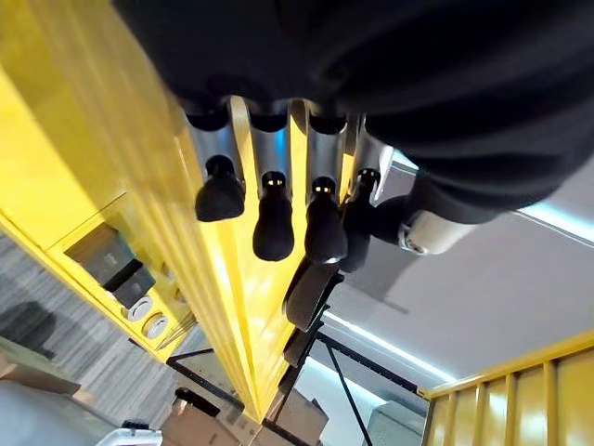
Has the point at (311,54) got more than 120mm of space between it and the camera? Write 1 for yes and 0 for no.
0

Estimate, in the real 3D scene, the distance from the point at (67,164) to the point at (152,359). In mm, please.
1336

Relative to the camera, is the point at (567,20) nearer than the point at (67,164)? Write 1 for yes and 0 for no.
1

What is the distance between the camera and the point at (55,39), in mm?
119

What's the z-distance of the point at (152,359) from the camera, in mm?
1554

How far off is the point at (503,388) from the point at (55,39), in mm?
1295

the depth at the point at (503,388), in mm?
984

